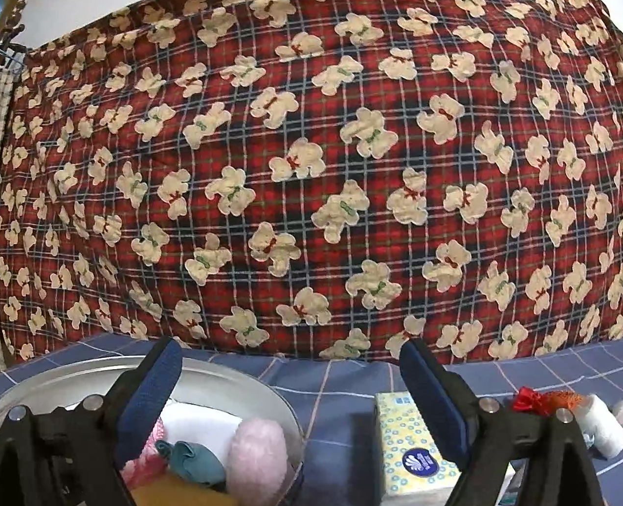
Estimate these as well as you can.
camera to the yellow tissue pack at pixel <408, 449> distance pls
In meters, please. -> 0.172 metres
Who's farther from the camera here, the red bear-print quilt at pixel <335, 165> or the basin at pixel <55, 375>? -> The red bear-print quilt
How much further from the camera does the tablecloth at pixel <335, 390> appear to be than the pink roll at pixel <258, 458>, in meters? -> 0.213 metres
